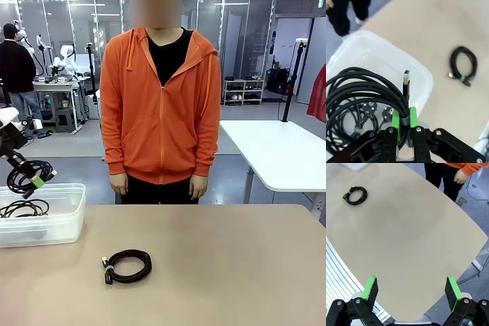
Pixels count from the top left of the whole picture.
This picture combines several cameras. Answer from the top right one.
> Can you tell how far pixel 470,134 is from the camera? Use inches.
Approximately 15.8 inches.
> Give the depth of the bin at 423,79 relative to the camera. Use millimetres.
Approximately 272 millimetres.
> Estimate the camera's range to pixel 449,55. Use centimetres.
Approximately 40.7 centimetres.
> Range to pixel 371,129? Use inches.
Approximately 12.3 inches.
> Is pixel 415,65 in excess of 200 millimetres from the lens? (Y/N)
Y.
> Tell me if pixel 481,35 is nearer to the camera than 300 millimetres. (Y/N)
N.
